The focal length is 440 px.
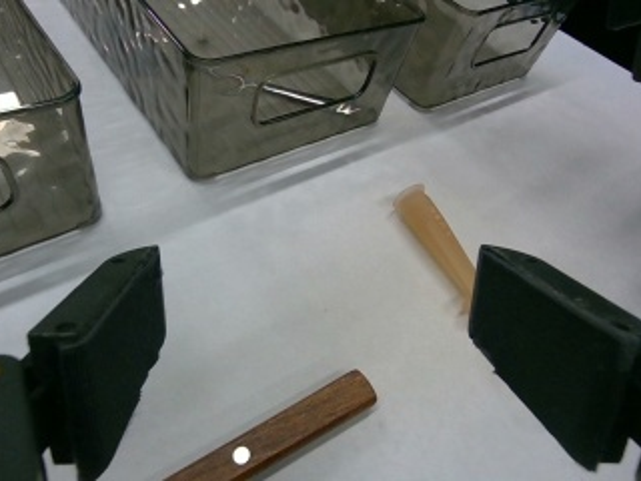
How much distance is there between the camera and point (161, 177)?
0.24 meters

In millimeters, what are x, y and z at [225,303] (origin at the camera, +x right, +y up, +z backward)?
(-45, -30, -202)

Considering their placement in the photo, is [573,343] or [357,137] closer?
[573,343]

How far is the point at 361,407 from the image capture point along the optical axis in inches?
7.10

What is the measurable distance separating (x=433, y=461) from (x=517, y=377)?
0.381 ft

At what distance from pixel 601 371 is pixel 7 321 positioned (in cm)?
20.2

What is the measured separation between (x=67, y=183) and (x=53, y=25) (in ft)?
0.66

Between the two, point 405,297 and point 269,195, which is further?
point 269,195

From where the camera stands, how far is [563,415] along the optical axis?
3.02 inches

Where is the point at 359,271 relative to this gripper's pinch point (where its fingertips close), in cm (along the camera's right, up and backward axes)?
(2.0, -0.9, -11.9)

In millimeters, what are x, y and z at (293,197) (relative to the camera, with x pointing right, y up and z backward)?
(-16, 25, -253)

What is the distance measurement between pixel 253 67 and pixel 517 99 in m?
0.27

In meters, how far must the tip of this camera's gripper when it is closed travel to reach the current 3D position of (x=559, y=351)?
0.06

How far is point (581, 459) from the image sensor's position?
75 millimetres

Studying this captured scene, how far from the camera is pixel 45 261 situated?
19.1 cm

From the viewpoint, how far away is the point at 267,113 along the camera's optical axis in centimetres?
28.8

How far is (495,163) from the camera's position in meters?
0.32

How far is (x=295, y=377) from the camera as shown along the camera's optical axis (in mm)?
189

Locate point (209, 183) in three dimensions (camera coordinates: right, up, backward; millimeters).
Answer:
(-64, 33, -244)

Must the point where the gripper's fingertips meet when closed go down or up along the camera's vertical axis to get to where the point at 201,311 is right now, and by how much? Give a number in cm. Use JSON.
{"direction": "down", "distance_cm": 2.5}

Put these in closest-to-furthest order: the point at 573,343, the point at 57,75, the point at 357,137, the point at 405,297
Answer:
the point at 573,343 < the point at 57,75 < the point at 405,297 < the point at 357,137

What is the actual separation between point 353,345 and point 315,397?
0.120ft

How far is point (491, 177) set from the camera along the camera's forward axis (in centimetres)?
30.9

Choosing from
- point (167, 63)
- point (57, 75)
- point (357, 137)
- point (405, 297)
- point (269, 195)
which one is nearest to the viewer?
point (57, 75)

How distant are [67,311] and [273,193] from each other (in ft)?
0.62

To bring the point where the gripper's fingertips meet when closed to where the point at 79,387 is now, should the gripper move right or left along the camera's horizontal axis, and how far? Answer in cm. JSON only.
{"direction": "left", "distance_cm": 3.5}
